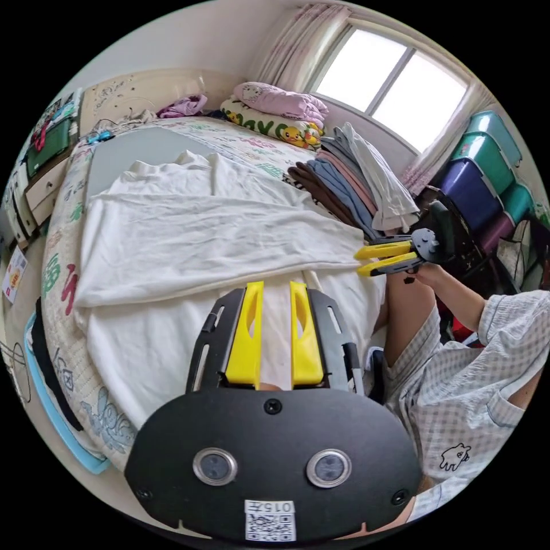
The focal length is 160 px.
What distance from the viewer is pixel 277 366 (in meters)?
0.164

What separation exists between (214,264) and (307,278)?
5.46 inches

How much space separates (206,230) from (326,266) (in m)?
0.207

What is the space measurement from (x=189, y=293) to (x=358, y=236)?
0.392 m

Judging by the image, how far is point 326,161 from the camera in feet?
1.398

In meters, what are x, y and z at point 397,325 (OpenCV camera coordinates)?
(0.381, 0.142, 0.415)

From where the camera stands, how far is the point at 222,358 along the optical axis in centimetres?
6.7

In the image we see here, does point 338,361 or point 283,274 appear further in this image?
point 283,274

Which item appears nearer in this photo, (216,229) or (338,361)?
(338,361)

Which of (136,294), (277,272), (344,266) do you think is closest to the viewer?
(136,294)

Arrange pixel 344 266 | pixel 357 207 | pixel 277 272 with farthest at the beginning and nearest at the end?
pixel 357 207, pixel 344 266, pixel 277 272

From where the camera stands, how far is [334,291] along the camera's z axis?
252 mm

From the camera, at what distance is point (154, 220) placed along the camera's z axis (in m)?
0.214

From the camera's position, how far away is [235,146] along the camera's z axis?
1.786 feet

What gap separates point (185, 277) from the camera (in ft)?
0.596

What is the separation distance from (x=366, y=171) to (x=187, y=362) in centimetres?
59.5

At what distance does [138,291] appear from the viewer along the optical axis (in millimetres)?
151

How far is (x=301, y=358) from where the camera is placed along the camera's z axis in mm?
68

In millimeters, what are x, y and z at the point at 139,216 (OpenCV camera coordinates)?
(-246, -113, 208)

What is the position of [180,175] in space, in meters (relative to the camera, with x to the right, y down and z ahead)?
(-0.235, -0.254, 0.297)

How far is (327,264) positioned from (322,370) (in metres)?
0.231

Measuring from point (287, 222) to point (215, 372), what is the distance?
0.942ft

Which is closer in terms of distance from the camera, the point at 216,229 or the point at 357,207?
the point at 216,229
